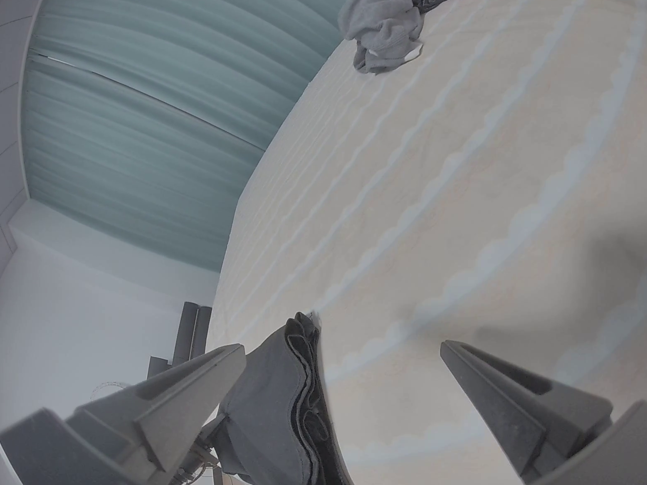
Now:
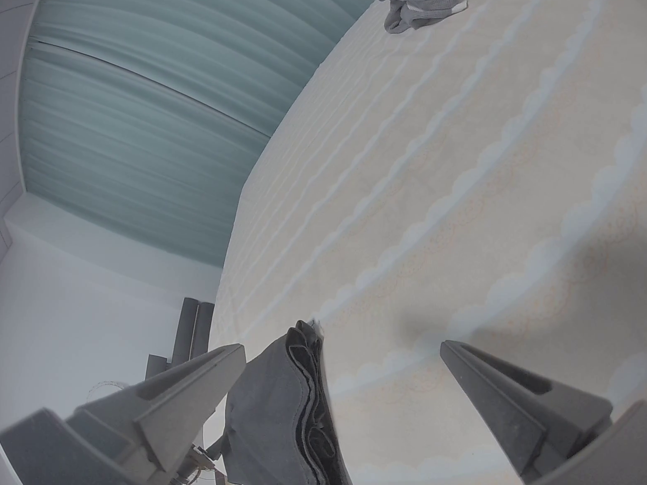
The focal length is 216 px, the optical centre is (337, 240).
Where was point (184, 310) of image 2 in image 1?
[184, 313]
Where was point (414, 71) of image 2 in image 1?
[362, 130]
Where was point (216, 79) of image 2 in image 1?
[212, 95]
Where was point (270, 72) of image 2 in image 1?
[264, 88]
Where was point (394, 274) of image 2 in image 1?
[317, 320]
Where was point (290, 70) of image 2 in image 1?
[284, 85]
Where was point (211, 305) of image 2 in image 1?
[209, 309]
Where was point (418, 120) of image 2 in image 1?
[352, 189]
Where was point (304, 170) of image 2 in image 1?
[281, 207]
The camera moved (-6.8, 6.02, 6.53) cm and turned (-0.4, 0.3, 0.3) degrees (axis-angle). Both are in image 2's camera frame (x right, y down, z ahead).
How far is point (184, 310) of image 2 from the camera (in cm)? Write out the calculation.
Same point in image 1: (184, 313)
Lens distortion: too large to triangulate
Depth ≈ 181.6 cm
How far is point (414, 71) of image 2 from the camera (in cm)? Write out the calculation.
Same point in image 1: (362, 130)
Lens distortion: too large to triangulate
Depth ≈ 23.6 cm
